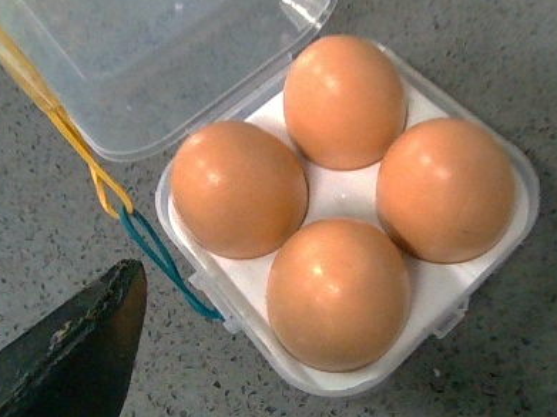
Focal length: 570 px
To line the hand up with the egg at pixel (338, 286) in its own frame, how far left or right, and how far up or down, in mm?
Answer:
left by 4 mm / down by 34 mm
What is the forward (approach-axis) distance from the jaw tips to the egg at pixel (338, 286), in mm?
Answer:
34 mm
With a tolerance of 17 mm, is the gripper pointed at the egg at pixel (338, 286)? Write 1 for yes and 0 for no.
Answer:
0
